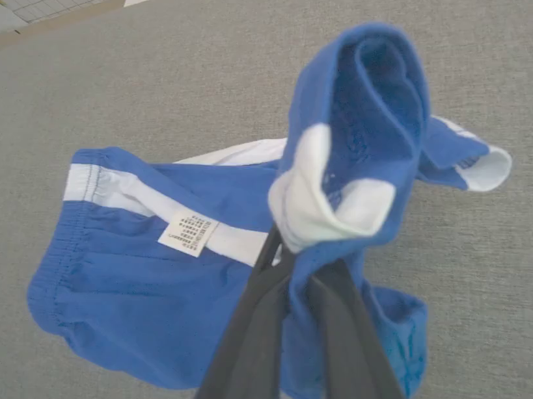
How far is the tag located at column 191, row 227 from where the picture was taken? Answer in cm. Somewhere near 19.1 cm.
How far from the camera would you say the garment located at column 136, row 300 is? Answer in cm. 18.1 cm.
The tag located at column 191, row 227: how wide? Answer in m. The tag located at column 191, row 227: about 0.025 m.
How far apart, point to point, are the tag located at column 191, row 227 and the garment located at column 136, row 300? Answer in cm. It's about 5.1 cm.
